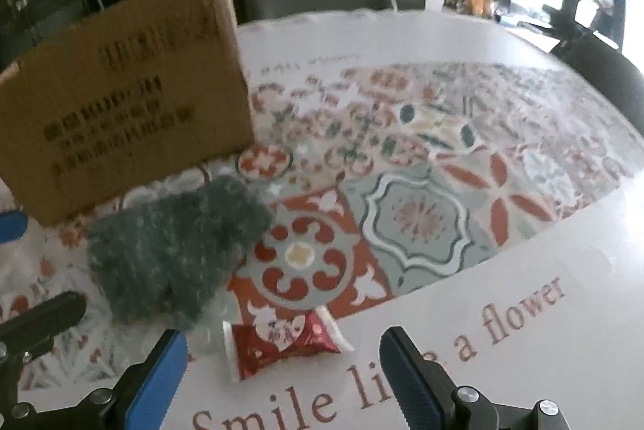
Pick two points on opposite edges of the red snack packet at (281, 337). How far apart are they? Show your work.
Physical size ≈ 6.4 cm
Edges: (226, 353), (335, 323)
Size in the image = √((335 − 226)² + (353 − 323)²) = 113 px
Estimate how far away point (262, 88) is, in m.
0.33
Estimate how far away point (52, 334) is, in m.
0.10
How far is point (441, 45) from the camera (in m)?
0.40
